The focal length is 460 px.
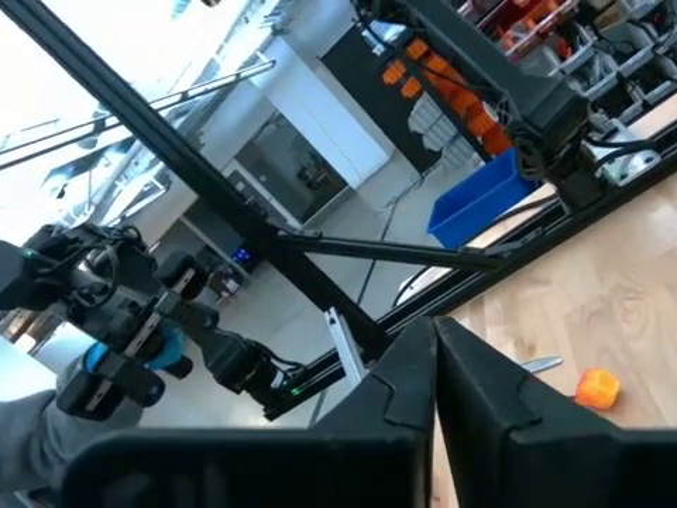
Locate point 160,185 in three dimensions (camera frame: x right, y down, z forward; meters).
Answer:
(-1.846, -0.713, 4.955)

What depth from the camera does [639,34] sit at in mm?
1706

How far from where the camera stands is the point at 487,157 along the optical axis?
2.45 metres

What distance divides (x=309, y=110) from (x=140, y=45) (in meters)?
1.66

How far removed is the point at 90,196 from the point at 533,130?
5.17 meters

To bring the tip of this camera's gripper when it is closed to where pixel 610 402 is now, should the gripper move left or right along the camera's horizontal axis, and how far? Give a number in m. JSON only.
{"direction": "right", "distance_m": 0.179}

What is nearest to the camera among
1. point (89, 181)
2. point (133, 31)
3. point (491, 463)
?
point (491, 463)

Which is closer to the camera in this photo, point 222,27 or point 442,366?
point 442,366

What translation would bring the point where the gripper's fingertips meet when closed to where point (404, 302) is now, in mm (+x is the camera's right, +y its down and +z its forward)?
(82, 57, 593)

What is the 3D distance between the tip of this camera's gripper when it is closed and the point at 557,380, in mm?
335

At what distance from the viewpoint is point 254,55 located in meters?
4.79

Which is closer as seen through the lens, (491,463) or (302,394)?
(491,463)

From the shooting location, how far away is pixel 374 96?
362.6 centimetres

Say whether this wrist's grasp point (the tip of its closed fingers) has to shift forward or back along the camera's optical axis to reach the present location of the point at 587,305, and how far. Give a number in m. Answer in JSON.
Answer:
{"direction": "forward", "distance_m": 0.311}

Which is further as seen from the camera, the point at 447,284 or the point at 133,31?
the point at 133,31

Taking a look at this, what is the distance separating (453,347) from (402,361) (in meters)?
0.01

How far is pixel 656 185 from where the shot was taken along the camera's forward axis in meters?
0.47

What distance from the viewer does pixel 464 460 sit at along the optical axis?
7.5 centimetres

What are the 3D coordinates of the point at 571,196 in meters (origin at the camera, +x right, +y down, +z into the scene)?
(0.276, -0.067, 0.509)

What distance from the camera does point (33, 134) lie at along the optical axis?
3.78m

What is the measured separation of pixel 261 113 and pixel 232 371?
4.62 meters

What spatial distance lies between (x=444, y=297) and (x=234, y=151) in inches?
190.99

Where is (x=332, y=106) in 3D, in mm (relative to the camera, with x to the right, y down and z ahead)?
(-54, -1575, 4898)

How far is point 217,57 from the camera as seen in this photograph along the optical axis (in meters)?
4.74

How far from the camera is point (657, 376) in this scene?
30.8 centimetres

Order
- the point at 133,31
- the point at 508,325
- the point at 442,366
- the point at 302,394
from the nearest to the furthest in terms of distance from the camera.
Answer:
1. the point at 442,366
2. the point at 508,325
3. the point at 302,394
4. the point at 133,31

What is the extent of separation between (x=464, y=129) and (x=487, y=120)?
0.414 ft
